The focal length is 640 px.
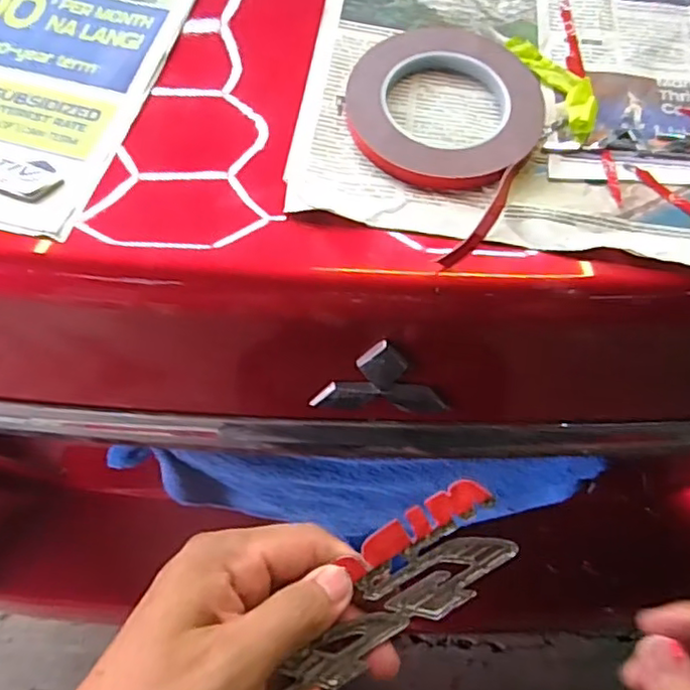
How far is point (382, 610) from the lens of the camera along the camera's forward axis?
287mm

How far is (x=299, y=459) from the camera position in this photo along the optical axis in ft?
1.986

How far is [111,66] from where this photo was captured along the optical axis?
16.44 inches

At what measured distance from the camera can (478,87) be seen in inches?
16.24

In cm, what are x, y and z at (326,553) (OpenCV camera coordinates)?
(-0.7, 9.1, 29.1)

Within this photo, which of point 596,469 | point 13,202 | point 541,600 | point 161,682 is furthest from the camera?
point 541,600

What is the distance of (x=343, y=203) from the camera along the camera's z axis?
0.369m

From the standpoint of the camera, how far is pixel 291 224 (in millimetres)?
367

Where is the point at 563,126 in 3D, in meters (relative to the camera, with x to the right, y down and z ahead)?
(0.141, -0.141, 0.395)

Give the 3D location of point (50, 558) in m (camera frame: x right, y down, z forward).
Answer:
(-0.342, 0.247, 0.794)

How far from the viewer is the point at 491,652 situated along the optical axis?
4.023ft

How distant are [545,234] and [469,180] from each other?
56 millimetres

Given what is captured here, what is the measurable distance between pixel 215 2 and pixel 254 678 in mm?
413

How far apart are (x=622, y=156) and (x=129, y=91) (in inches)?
12.50

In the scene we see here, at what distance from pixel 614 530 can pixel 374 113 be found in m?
0.615

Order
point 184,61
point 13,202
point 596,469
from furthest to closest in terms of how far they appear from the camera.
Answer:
point 596,469
point 184,61
point 13,202

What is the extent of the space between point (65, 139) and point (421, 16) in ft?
0.827

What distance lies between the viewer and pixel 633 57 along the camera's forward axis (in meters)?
0.427

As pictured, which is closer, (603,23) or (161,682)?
(161,682)

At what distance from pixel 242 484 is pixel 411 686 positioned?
0.997m

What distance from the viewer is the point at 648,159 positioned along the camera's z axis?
38.8 cm

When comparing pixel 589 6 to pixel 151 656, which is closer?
pixel 151 656

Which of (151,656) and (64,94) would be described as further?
(64,94)
